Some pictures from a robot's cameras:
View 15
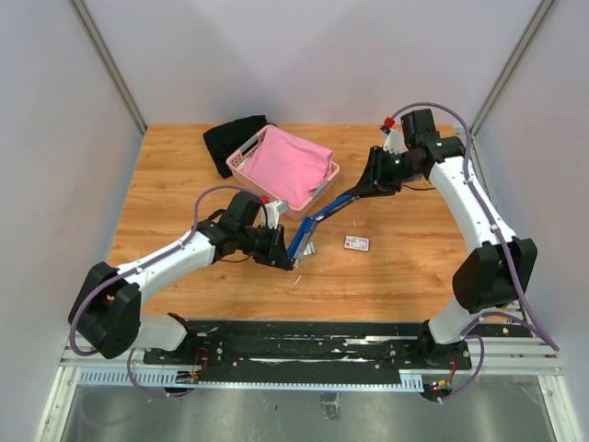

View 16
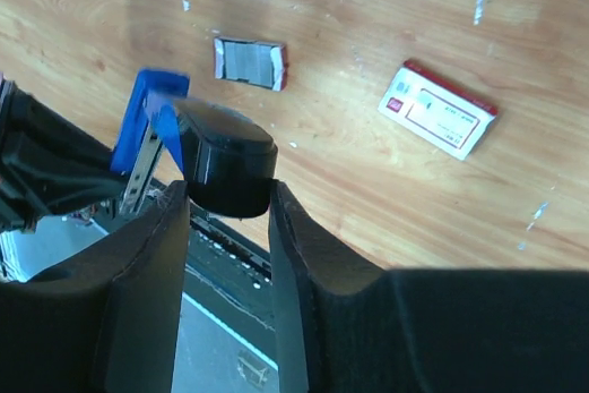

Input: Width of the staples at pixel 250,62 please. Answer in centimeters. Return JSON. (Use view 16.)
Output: {"result_cm": 4}
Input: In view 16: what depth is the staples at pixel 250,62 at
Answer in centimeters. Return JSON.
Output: {"result_cm": 38}
